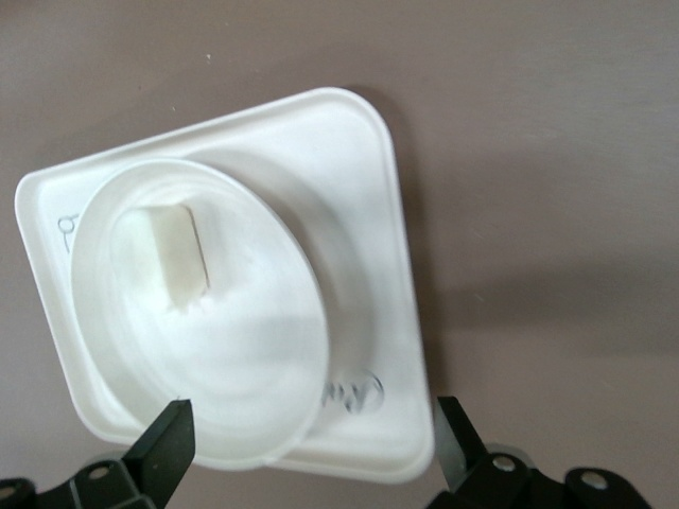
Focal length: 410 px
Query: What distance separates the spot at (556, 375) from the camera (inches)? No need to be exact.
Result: 8 in
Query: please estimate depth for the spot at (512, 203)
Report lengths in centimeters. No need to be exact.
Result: 19 cm
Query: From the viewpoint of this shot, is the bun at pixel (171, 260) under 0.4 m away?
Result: yep
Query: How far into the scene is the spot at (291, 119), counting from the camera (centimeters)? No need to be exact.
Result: 22 cm
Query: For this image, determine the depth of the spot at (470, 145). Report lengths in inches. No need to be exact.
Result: 8 in
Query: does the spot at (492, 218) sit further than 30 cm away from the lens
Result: nope
